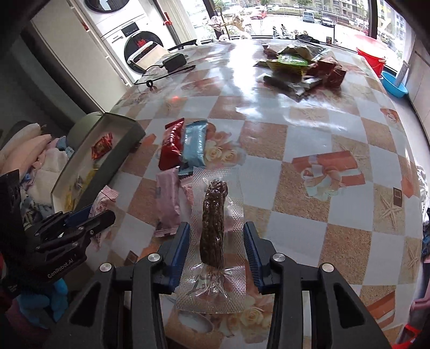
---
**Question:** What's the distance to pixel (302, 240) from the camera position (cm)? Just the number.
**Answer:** 14.8

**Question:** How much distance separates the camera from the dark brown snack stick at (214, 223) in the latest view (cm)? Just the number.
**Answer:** 11.6

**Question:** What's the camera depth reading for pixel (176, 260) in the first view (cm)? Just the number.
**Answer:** 7.9

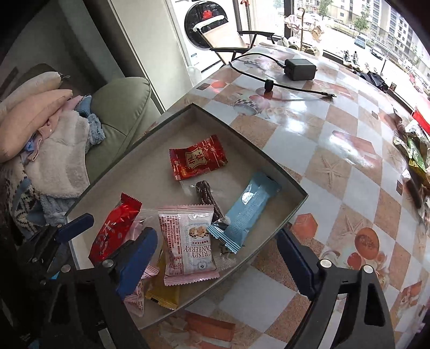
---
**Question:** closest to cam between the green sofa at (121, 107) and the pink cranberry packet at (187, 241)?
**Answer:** pink cranberry packet

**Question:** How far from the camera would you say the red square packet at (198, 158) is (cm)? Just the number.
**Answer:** 20.3

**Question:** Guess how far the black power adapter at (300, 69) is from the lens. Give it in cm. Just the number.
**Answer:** 25.2

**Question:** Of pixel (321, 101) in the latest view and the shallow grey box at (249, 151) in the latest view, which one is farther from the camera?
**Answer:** pixel (321, 101) in the latest view

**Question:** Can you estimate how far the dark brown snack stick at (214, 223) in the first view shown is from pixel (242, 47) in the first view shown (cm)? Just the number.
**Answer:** 52.2

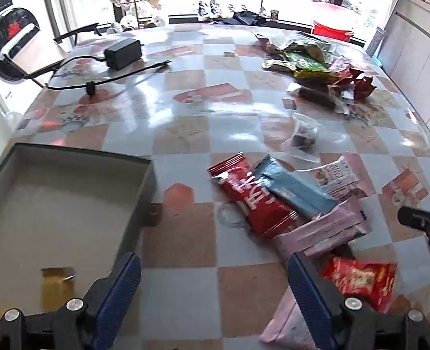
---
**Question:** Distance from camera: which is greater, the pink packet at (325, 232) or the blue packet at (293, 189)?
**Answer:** blue packet

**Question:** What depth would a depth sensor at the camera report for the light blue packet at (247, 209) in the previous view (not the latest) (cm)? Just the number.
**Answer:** 16.8

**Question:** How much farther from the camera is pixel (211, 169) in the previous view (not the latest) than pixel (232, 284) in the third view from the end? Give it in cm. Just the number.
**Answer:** 10.4

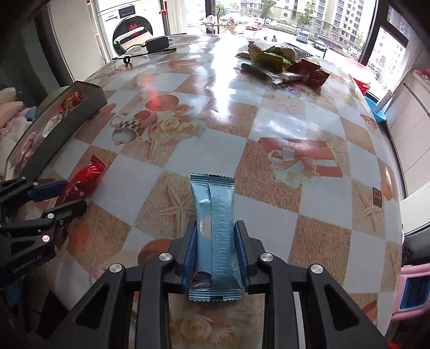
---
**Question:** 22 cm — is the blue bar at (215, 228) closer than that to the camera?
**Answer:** yes

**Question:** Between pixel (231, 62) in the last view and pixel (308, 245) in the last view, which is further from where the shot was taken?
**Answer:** pixel (231, 62) in the last view

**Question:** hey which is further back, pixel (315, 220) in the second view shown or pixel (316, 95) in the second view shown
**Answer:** pixel (316, 95) in the second view shown

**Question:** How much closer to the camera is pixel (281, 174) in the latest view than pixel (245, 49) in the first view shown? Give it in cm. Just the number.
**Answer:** 21.9

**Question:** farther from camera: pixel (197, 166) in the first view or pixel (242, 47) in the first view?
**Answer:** pixel (242, 47) in the first view

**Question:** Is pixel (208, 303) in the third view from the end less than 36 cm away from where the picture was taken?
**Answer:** yes

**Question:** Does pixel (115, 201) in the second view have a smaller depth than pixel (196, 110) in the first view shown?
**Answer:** yes

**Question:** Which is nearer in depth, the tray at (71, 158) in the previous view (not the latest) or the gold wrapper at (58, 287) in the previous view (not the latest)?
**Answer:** gold wrapper

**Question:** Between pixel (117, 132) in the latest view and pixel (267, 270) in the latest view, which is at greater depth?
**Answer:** pixel (117, 132) in the latest view

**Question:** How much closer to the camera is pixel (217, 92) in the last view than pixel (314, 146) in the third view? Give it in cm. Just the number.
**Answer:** 6.7

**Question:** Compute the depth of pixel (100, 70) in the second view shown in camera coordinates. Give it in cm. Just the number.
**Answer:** 55.0

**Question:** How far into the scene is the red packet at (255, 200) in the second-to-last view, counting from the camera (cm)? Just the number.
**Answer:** 20.7

